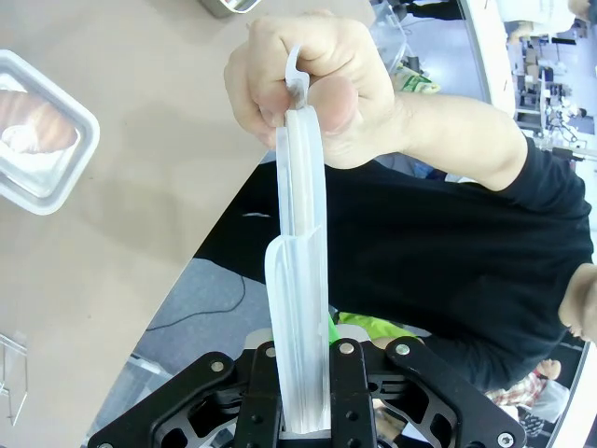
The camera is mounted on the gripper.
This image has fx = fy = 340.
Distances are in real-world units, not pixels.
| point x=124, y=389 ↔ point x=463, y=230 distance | 148.8 centimeters. |
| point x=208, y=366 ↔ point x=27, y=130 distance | 40.9 centimeters. |
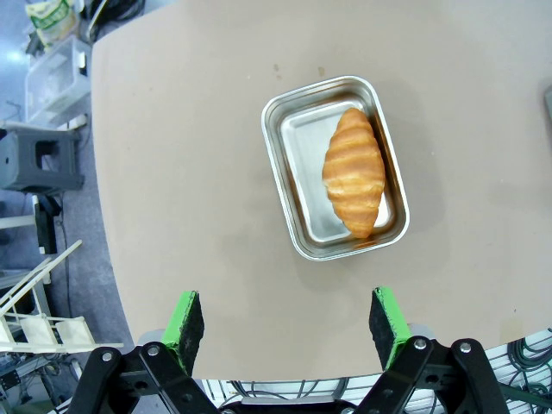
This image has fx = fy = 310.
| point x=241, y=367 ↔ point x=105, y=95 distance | 48.6 centimeters. |
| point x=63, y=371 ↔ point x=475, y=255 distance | 252.1 centimeters. |
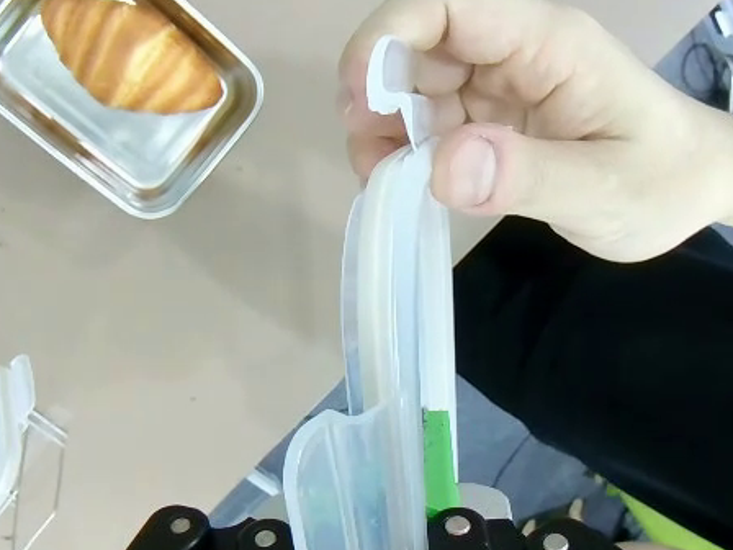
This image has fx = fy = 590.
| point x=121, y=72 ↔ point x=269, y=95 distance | 12.3 centimeters. |
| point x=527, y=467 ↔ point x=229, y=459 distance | 178.5 centimeters. |
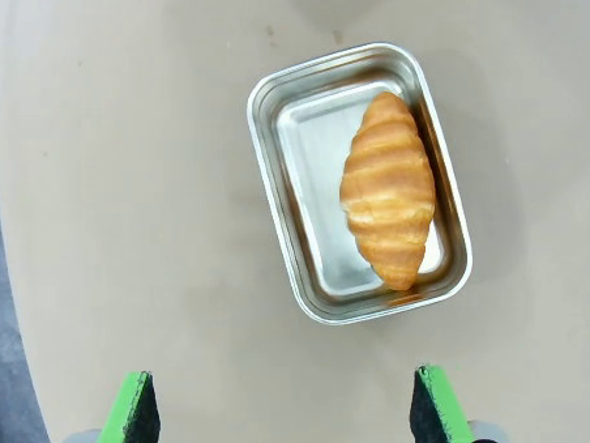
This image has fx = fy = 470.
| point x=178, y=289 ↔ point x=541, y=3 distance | 41.0 centimeters. |
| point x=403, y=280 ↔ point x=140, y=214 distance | 23.5 centimeters. |
